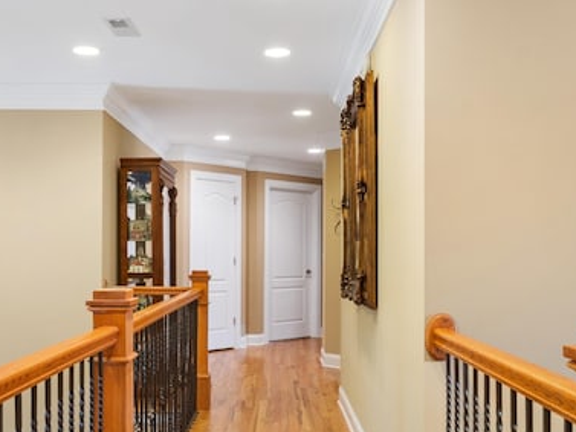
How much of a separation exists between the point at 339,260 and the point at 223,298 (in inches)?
65.3

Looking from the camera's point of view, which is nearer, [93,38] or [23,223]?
[93,38]

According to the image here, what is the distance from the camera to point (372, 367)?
10.7 ft

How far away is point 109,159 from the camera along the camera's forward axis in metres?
4.64

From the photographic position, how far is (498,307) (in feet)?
6.82

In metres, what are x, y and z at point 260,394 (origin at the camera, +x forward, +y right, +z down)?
(5.08, -0.23, 1.51)

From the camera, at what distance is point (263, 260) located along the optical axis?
8029 millimetres

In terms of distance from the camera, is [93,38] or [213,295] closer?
[93,38]

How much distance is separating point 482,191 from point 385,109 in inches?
33.7

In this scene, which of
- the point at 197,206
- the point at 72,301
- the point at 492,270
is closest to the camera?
the point at 492,270

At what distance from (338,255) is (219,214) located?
1.69 metres

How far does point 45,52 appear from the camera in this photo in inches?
147

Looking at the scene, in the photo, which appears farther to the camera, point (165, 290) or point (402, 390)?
point (165, 290)

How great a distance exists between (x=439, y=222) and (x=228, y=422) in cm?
273

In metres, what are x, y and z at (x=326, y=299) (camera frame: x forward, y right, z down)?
(6.78, 0.42, 0.93)

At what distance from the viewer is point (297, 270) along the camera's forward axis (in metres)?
8.51

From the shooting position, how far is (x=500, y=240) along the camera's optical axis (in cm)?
210

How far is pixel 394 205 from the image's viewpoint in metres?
2.59

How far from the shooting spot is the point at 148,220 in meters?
4.99

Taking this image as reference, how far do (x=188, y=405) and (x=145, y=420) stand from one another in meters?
1.50

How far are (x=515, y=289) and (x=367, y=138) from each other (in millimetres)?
1216

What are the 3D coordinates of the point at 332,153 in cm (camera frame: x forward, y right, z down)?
(679, 48, -68)

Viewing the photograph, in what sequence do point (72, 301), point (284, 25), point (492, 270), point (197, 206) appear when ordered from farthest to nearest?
point (197, 206)
point (72, 301)
point (284, 25)
point (492, 270)
